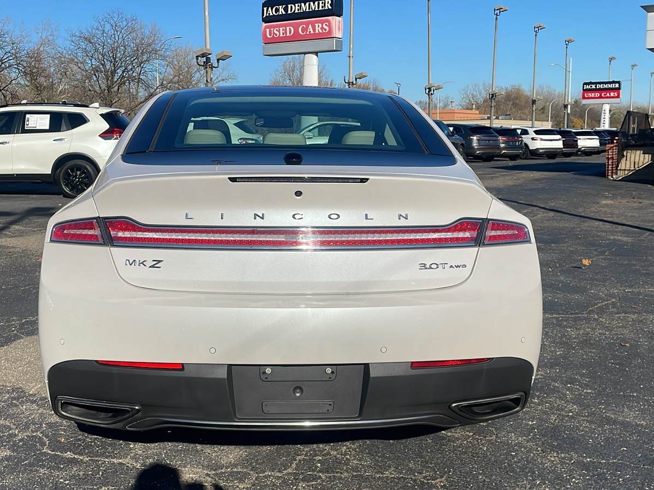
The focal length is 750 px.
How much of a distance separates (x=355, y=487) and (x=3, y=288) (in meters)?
4.55

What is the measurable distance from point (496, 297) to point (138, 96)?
41.8 metres

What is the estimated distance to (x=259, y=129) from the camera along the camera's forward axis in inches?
153

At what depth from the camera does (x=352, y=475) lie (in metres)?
3.07

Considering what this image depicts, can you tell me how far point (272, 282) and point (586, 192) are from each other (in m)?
16.2

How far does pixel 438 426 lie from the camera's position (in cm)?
298

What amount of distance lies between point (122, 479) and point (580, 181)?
64.7 feet

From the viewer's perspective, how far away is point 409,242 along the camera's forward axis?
2634 millimetres

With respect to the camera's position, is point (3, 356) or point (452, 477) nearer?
point (452, 477)

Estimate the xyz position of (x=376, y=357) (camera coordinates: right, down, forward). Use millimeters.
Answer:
(169, 382, 2554)

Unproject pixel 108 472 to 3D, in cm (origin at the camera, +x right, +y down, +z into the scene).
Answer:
(-90, 93, 304)

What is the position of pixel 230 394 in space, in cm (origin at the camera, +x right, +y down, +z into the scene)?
(-33, 51, 256)

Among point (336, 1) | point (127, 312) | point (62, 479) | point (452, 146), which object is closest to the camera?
point (127, 312)

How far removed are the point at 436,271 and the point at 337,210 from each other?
1.33 ft

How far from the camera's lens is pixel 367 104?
3.98 meters

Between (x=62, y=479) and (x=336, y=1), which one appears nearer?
(x=62, y=479)

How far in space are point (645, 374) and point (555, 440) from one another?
1.27 meters

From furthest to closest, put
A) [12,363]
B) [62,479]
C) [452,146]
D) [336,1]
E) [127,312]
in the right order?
[336,1] → [12,363] → [452,146] → [62,479] → [127,312]

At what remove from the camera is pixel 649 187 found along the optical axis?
19.5m

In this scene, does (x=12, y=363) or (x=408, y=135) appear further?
(x=12, y=363)

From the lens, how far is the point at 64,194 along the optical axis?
1398 cm

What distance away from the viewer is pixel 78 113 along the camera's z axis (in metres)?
14.1

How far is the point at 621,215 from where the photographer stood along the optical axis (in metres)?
12.8
